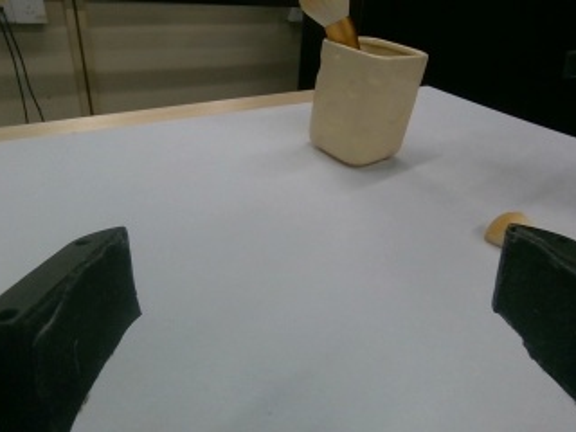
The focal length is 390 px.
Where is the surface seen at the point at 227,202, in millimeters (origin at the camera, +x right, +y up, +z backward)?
(-49, 11, -318)

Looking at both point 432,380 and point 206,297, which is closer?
point 432,380

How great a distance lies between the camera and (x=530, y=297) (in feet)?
0.28

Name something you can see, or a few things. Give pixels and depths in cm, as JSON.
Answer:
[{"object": "cream square cup", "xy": [366, 99], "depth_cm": 35.6}]

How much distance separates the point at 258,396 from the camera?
183 mm

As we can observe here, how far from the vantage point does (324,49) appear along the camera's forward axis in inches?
14.57

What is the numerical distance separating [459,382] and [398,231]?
0.13 m

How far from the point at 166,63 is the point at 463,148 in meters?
1.33

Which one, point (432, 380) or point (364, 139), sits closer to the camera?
point (432, 380)

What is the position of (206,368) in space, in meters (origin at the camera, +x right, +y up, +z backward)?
(-0.041, -0.075, -0.192)

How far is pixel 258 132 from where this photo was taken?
447 mm

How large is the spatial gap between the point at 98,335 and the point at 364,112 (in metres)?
0.33

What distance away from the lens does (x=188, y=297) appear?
0.747 ft

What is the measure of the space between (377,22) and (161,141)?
1.18m

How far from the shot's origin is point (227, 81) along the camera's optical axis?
170.3 cm

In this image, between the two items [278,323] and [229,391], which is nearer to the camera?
[229,391]

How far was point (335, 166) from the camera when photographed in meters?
0.40

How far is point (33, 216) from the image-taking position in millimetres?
270
